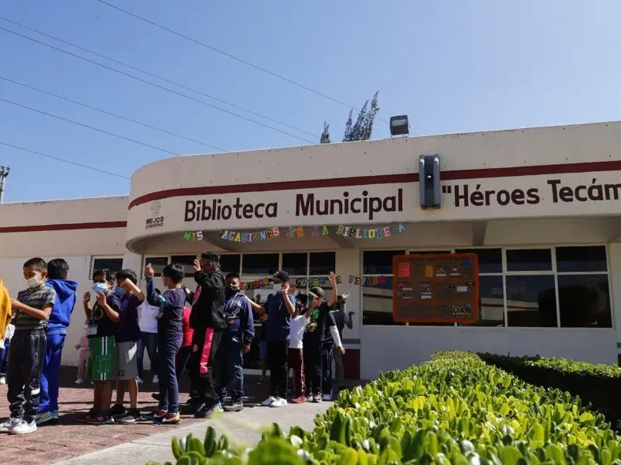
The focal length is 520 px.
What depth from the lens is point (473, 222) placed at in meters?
9.68

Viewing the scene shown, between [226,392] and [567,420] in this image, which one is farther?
[226,392]

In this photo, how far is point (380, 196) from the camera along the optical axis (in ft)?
32.1

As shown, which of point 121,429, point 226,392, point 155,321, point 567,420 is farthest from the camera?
point 155,321

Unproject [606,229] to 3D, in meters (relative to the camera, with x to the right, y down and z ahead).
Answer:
(5.67, -0.06, 10.19)

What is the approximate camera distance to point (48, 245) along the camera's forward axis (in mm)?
14033

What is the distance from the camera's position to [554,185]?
9160 millimetres

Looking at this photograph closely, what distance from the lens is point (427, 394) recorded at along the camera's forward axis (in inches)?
116

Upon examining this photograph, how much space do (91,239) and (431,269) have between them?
884 cm

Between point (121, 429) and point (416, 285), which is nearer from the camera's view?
point (121, 429)

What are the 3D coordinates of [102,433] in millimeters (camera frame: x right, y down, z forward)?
(-2001, 1935, 4860)

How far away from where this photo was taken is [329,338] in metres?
8.06

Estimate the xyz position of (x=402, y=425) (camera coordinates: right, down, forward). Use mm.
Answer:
(339, 717, 1923)

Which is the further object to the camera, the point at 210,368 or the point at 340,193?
the point at 340,193

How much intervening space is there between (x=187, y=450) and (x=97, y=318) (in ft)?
15.1

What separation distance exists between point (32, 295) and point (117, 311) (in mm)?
937

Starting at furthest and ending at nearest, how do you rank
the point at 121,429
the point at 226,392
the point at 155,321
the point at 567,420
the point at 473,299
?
the point at 473,299 → the point at 155,321 → the point at 226,392 → the point at 121,429 → the point at 567,420

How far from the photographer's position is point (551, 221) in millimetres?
10414

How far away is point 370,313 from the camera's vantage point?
11.2 m

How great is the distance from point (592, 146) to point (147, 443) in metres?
8.61

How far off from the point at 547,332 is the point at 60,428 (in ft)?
29.4

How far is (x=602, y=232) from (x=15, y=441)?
33.8 ft

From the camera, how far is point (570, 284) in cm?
1054
